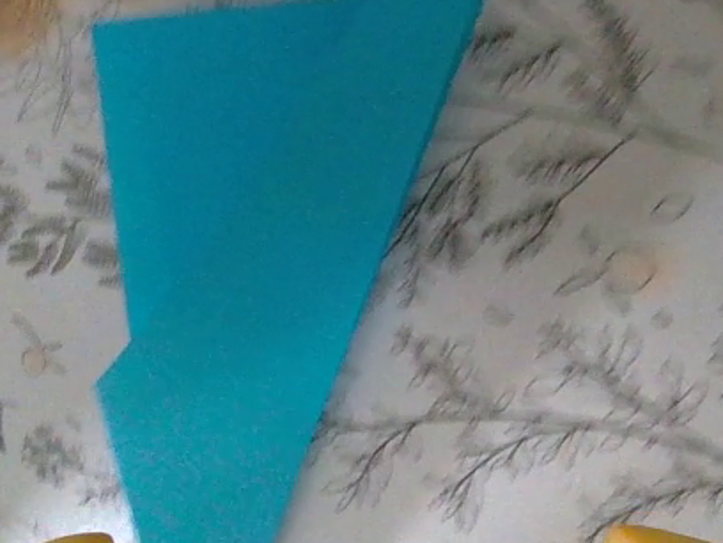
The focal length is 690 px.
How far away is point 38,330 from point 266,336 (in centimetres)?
8.1

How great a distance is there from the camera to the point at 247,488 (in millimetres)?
164

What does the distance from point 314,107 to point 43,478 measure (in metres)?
0.138

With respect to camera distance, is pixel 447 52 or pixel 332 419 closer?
pixel 447 52

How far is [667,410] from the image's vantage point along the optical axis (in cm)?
13.9

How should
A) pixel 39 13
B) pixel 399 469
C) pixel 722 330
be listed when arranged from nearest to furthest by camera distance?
1. pixel 722 330
2. pixel 399 469
3. pixel 39 13

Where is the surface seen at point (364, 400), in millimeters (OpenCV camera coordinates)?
(1, 30, 162)

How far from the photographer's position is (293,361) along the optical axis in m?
0.155

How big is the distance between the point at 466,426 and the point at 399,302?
32mm

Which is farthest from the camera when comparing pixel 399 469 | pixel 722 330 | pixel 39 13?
pixel 39 13

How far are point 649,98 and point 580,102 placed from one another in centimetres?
1.3

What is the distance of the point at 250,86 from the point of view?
15.7 cm

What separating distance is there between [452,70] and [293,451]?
0.301ft

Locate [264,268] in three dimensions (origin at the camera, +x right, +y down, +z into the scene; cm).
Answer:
(-2.1, 0.0, 15.2)

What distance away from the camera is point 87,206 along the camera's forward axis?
0.183 meters

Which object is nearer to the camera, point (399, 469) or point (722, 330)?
point (722, 330)

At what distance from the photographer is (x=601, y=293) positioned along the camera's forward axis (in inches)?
5.55

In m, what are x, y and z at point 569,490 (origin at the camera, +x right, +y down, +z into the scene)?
(0.045, 0.047, 0.147)

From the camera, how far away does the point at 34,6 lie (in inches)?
7.13

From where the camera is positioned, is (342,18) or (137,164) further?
(137,164)

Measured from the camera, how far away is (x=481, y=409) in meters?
0.152

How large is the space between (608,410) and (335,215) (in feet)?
0.229

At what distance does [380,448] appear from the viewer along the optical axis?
0.161 m
